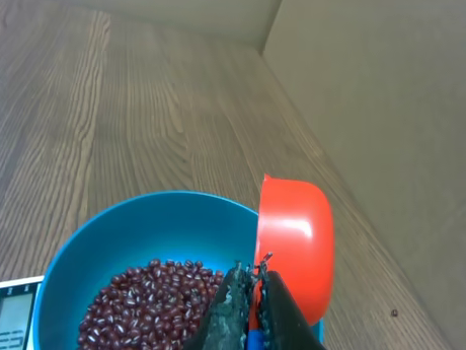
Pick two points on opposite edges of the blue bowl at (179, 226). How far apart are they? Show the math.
Actual size ≈ 14.7 cm
Edge pixels: (36, 303), (243, 206)
Apparent size = √((243 - 36)² + (303 - 206)²) = 229 px
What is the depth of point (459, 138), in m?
0.372
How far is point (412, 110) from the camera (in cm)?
43.4
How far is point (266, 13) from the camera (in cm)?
87.8
